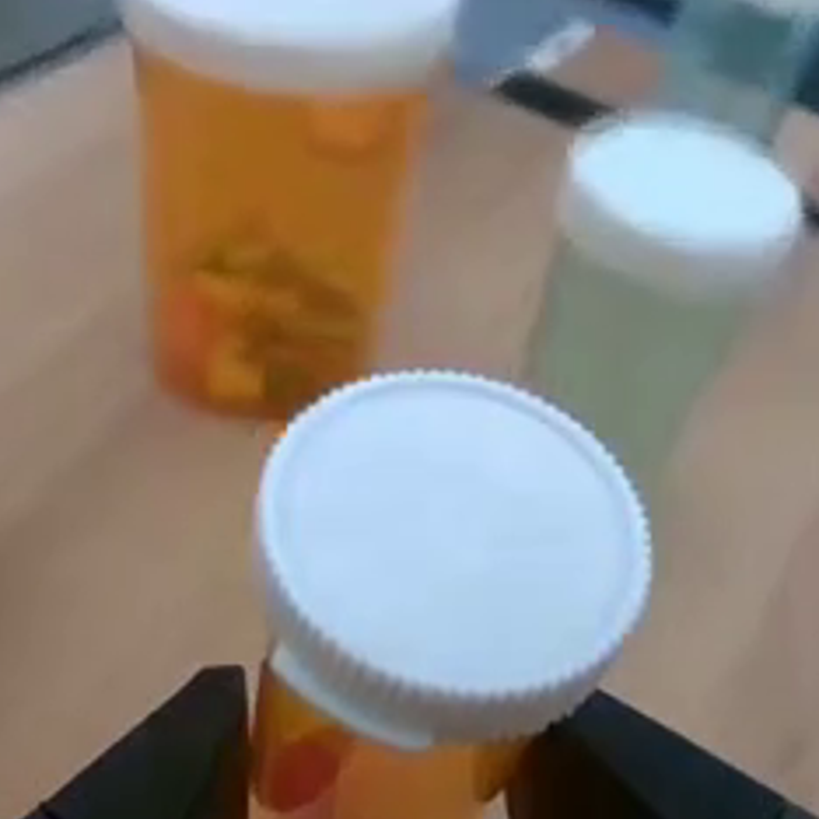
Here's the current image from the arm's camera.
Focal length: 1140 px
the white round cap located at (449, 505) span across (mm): 27
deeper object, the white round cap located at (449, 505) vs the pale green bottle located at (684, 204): pale green bottle
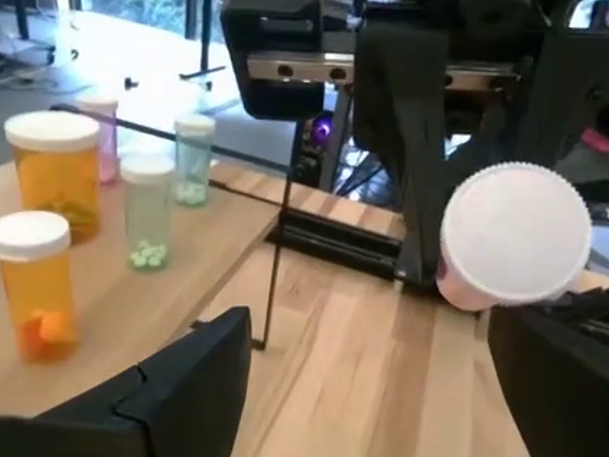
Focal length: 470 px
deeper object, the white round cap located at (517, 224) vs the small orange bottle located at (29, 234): small orange bottle
